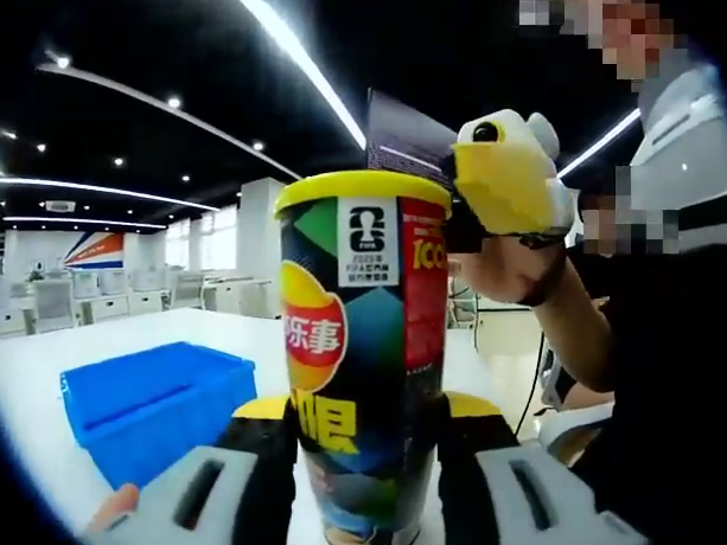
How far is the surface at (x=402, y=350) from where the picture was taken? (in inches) I'd estimate 2.8 inches.
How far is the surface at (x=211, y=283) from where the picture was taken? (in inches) I'd estimate 103.4 inches.
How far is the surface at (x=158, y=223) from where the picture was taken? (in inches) I'd estimate 186.5 inches.
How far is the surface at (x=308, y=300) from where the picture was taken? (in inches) I'd estimate 2.8 inches.
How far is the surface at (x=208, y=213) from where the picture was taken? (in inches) I'd estimate 193.3 inches.
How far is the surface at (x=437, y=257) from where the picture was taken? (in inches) I'd estimate 3.0 inches.
